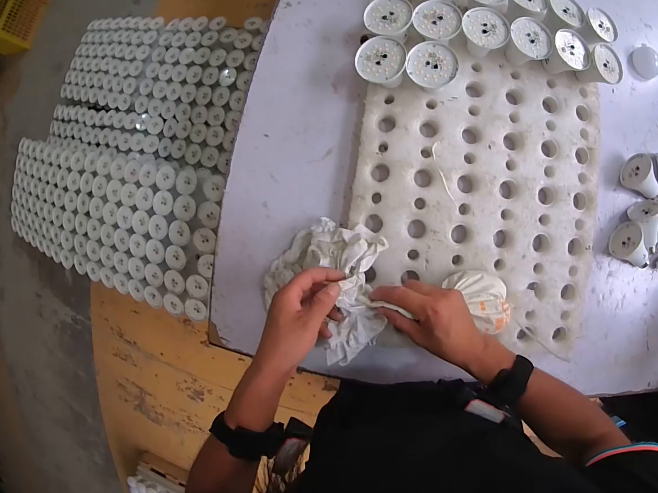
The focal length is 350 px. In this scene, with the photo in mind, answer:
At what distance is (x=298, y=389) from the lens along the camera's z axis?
134.4 centimetres

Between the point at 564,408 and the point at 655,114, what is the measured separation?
1.861ft

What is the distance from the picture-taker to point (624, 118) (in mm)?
409

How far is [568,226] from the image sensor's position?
413 millimetres

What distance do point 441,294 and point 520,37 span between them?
35.4 cm

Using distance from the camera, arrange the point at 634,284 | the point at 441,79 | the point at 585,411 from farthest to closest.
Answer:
the point at 634,284 → the point at 441,79 → the point at 585,411

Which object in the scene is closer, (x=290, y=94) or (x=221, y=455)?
(x=221, y=455)

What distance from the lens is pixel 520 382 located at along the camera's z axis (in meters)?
0.30

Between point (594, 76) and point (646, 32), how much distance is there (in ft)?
0.84

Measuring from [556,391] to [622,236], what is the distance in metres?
0.32

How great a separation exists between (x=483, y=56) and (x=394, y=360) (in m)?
0.48

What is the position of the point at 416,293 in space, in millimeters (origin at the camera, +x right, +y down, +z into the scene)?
(87, 49, 342)

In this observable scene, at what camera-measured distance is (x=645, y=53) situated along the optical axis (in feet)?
1.21

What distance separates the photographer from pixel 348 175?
0.50 m

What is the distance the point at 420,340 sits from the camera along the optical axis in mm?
360

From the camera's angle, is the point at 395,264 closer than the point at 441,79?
No

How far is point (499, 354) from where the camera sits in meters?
0.33

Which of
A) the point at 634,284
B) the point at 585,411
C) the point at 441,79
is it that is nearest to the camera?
the point at 585,411

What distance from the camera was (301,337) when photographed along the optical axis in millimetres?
331

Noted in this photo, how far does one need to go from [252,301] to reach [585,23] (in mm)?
674

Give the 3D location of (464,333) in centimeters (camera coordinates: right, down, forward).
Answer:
(13.8, 9.4, 33.7)

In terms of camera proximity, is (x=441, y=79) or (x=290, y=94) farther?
(x=290, y=94)

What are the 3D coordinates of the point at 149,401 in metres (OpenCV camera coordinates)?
(-0.998, 0.842, 1.574)
